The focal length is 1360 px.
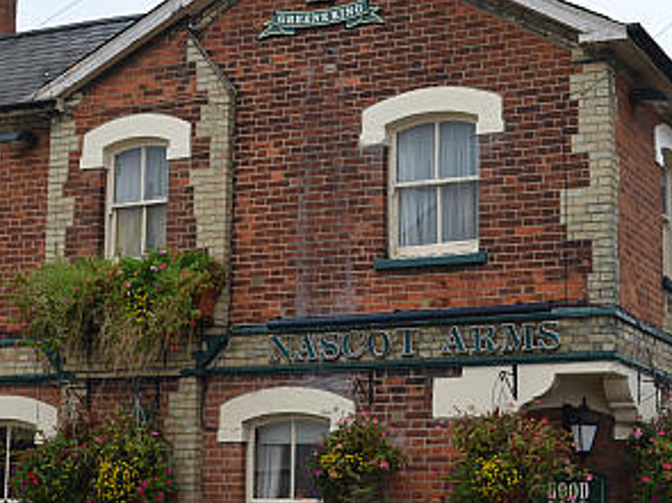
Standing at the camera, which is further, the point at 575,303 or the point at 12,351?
the point at 12,351

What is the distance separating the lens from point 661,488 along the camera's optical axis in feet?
43.5

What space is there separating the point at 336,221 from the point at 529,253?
2.17 metres

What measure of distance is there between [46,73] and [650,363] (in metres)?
8.44

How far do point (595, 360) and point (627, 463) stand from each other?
57.8 inches

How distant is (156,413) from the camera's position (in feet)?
48.7

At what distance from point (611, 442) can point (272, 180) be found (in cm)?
454

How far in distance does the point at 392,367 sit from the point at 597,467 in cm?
226

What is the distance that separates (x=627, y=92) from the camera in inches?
558

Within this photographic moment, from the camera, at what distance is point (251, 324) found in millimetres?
14575

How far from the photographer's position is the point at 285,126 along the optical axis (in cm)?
1488

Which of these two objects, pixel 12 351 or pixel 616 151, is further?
pixel 12 351

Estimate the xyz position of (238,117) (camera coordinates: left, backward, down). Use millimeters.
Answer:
(1087, -15166, -1493)

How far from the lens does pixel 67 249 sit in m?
15.7

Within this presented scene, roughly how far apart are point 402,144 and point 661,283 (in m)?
3.31

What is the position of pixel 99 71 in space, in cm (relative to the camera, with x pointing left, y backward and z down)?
(275, -1590, -209)

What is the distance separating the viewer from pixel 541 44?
1385cm

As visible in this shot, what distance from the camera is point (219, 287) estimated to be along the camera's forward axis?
1459 centimetres

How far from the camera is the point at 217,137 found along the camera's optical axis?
49.6 ft

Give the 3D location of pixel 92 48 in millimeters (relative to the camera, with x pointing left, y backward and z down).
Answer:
(3106, -17447, -2585)
